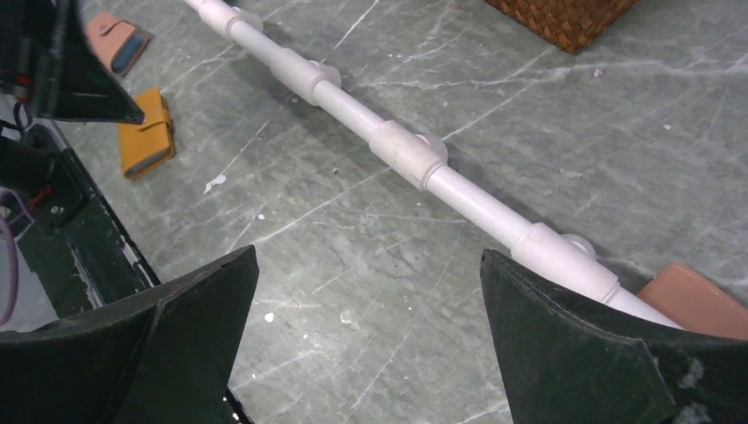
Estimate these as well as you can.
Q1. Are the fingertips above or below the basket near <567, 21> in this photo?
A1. below

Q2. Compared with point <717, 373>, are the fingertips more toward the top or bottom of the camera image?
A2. top

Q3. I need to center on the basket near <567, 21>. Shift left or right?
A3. right

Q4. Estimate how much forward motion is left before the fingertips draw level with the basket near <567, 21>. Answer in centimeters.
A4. 25.9

